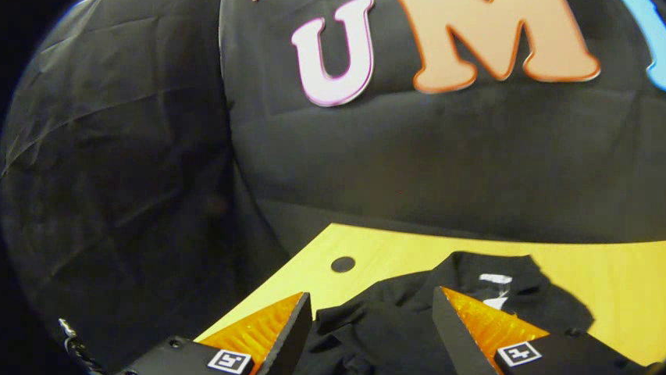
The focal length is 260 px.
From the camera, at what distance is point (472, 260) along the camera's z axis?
0.39 m

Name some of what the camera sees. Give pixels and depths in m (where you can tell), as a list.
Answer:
- desk (636, 293)
- garment (379, 371): 0.244 m
- white tag (495, 278): 0.333 m

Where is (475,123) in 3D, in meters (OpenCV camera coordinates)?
(0.256, -0.140, 0.411)

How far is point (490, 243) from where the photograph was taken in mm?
438

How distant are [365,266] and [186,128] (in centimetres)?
81.4

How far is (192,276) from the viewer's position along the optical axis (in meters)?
0.80

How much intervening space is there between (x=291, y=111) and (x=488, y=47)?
0.53 metres

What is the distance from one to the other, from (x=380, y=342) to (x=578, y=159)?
477mm

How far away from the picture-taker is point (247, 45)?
70.6cm

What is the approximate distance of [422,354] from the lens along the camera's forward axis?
0.809 feet

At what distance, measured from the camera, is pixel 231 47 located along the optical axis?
29.94 inches

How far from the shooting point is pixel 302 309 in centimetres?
12.5

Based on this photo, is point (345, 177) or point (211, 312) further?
point (211, 312)

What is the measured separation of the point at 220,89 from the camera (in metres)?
0.90

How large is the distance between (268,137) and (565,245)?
0.86 meters

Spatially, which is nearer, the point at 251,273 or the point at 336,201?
the point at 336,201

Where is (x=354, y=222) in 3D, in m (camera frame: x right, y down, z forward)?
(0.060, 0.110, 0.722)

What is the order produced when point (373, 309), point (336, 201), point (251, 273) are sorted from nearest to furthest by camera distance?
point (373, 309) → point (336, 201) → point (251, 273)
